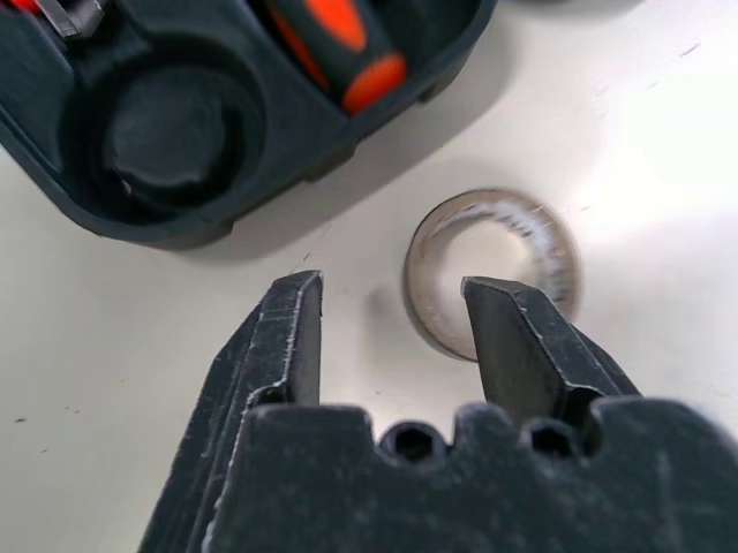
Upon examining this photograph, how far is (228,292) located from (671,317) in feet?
0.422

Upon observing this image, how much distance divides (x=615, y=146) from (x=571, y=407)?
0.104 metres

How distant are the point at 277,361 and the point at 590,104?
5.06 inches

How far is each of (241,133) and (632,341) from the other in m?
0.127

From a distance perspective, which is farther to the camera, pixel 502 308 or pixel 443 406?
pixel 443 406

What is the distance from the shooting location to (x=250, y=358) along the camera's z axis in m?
0.068

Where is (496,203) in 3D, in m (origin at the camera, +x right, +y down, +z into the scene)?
(0.040, -0.021, 0.135)

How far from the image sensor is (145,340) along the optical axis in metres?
0.133

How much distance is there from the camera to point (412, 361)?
0.430 ft

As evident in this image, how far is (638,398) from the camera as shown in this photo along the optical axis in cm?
6.2

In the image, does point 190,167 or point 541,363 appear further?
point 190,167

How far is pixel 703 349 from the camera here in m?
0.128

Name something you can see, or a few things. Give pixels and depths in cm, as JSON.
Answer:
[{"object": "small grey tape roll", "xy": [495, 273], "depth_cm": 13.4}, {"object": "desk", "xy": [646, 138], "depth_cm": 13.8}, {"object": "black tool case", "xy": [69, 173], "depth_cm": 12.3}]

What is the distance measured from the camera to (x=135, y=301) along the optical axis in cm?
13.4

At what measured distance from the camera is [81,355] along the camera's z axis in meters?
0.132

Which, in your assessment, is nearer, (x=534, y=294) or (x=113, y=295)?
(x=534, y=294)

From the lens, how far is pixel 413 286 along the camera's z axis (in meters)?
0.132

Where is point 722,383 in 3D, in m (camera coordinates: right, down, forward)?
(0.101, 0.031, 0.127)
